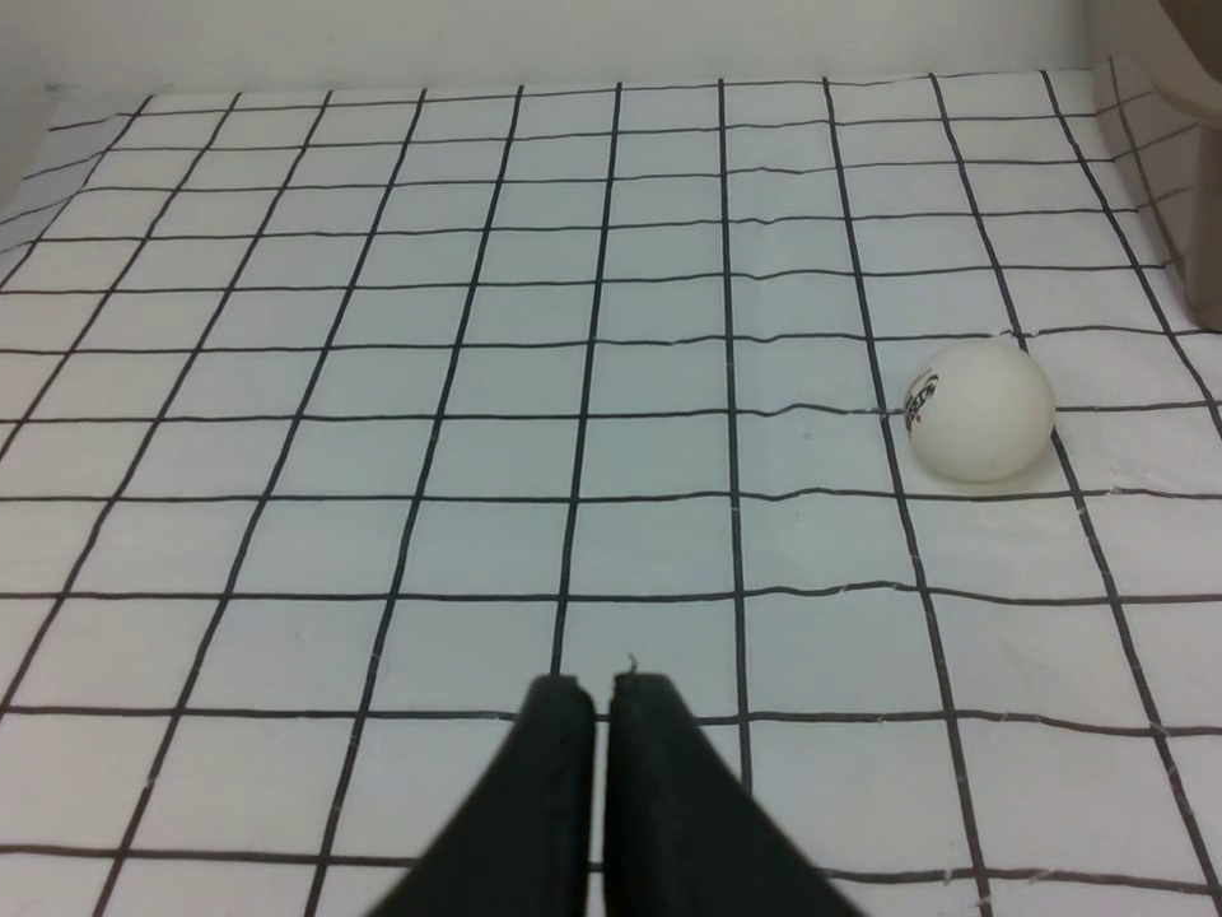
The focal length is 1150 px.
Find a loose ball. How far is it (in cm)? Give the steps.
Location: (979, 409)
Endpoints: (961, 341), (998, 481)
Span in pixels = sqrt((998 - 961)^2 + (481 - 341)^2) = 145 px
Real span ≈ 4.1 cm
Depth = focal length * real span / span in pixels = 1150 * 4.1 / 145 = 32.5 cm
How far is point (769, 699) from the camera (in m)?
0.281
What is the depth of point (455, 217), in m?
0.458
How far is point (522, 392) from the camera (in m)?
0.376
